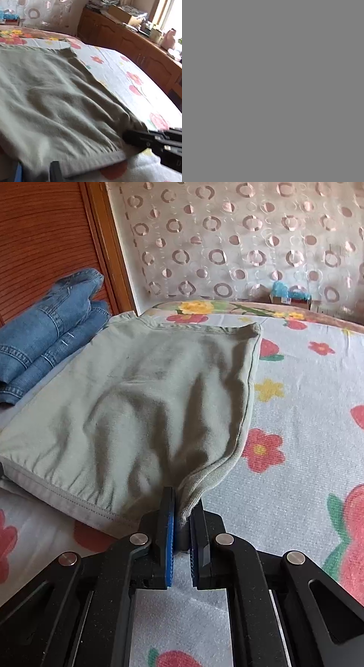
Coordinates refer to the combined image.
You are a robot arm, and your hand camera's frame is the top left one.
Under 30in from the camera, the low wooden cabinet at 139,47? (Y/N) N
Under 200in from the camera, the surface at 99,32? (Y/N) Y
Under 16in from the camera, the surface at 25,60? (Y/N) Y
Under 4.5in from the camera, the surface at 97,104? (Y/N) N
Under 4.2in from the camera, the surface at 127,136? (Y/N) N
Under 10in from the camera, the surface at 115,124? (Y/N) Y
